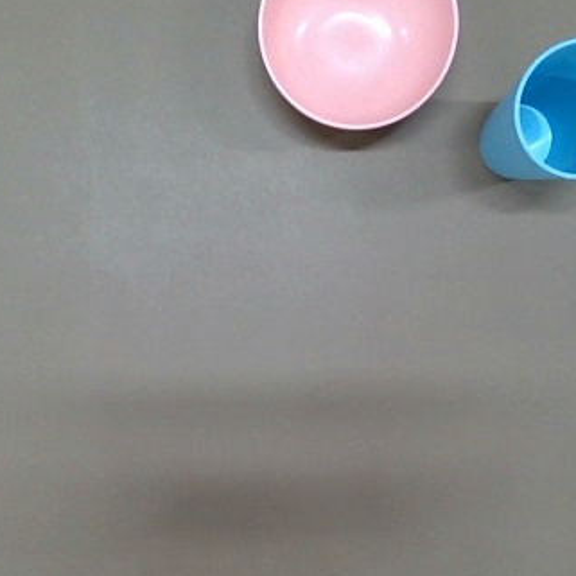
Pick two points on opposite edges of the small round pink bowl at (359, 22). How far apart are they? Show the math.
Real span ≈ 13.3 cm
Edge pixels: (259, 33), (456, 33)
Apparent span = 456 − 259 = 197 px
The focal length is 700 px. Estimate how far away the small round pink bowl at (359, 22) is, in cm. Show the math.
Depth = focal length × real span / apparent span = 700 × 13.3 / 197 = 47.3 cm
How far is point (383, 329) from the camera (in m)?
0.542
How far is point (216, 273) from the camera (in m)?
0.537
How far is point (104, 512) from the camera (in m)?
0.564
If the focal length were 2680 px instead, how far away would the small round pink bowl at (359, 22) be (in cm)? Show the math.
Depth = focal length × real span / apparent span = 2680 × 13.3 / 197 = 180.9 cm
